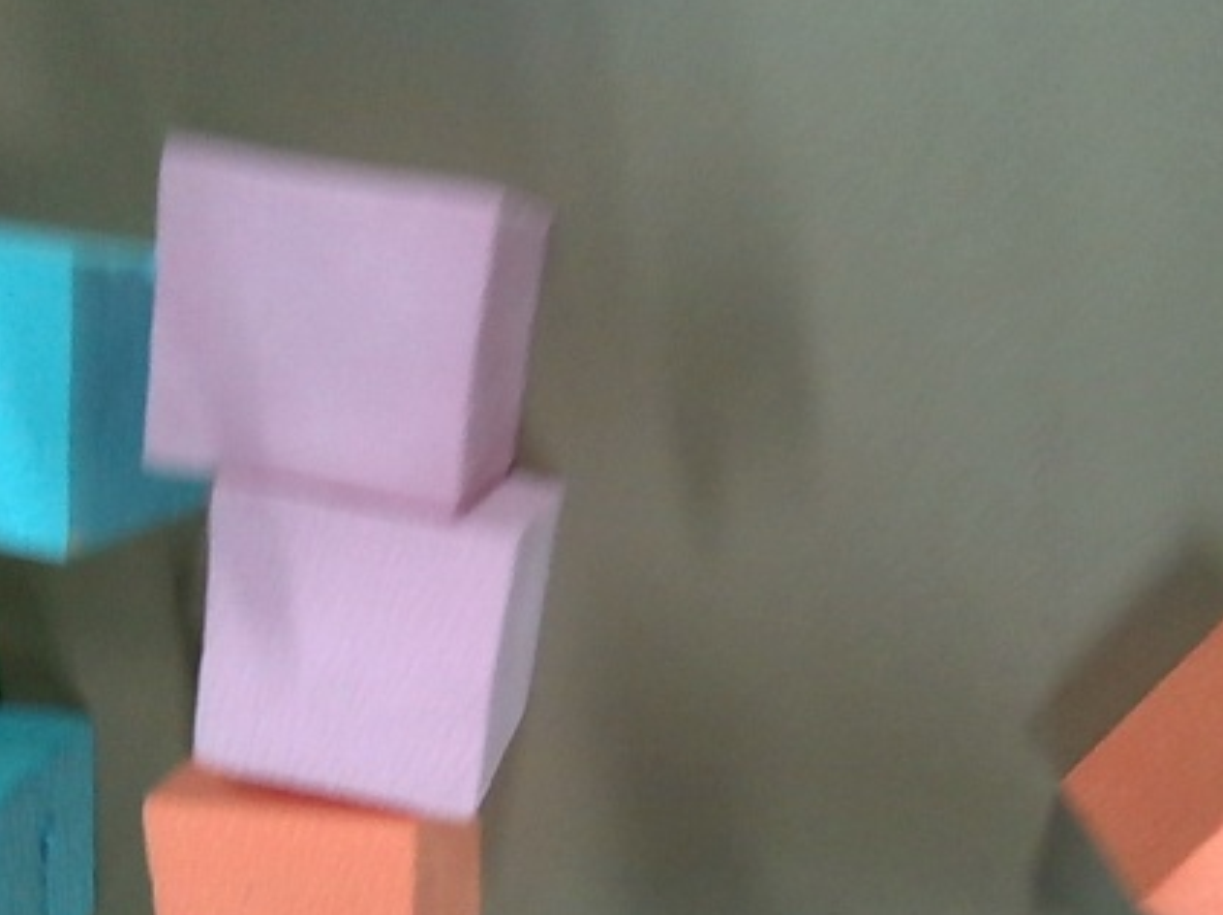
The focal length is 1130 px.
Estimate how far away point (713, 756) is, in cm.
28.8
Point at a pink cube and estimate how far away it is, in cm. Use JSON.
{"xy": [341, 320], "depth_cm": 20.8}
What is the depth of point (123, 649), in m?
0.293
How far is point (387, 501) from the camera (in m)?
0.217
